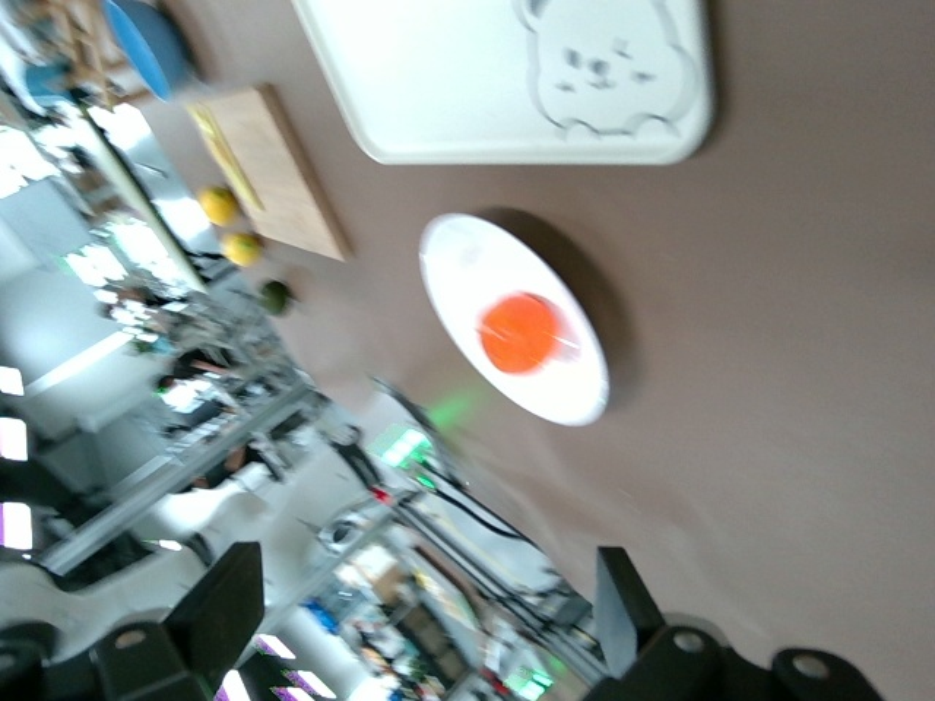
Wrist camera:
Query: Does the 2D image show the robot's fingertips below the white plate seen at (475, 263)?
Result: yes
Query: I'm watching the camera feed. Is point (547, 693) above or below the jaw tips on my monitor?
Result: below
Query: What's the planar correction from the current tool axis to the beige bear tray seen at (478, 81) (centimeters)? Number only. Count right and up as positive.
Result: [1.8, 22.5]
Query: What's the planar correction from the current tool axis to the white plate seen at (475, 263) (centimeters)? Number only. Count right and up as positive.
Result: [1.8, 10.0]
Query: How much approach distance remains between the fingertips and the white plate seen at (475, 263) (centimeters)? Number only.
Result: 38.5
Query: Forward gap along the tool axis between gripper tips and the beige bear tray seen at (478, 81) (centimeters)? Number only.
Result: 26.6
